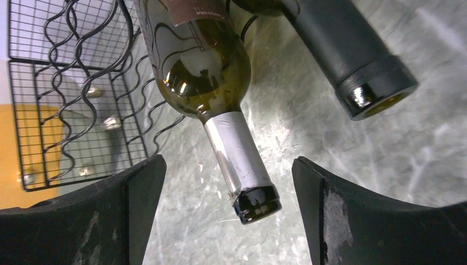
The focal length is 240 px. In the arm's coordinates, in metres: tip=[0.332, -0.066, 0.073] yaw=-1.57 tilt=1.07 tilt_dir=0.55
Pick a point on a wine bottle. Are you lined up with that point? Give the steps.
Wine bottle: at (196, 52)
Going straight down, the gripper lands at: (229, 161)
Offset right in the image: about -0.023 m
Offset up in the image: about 0.071 m
Image right, in the arm's axes = (cos(yaw), sin(yaw)) = (cos(-1.57), sin(-1.57)) = (0.001, -1.000)
Image up, in the arm's axes = (-sin(yaw), cos(yaw)) = (1.000, 0.001)
Move = offset right * image right + offset up * image up = -0.023 * (0.001, -1.000) + 0.071 * (1.000, 0.001) = (0.071, 0.023) m
Target = tip + move = (0.332, -0.066) + (0.071, 0.023) = (0.403, -0.043) m
Length of the move = sqrt(0.071^2 + 0.023^2) = 0.075 m
Lined up (within 0.02 m)? 0.075 >= 0.02, so no
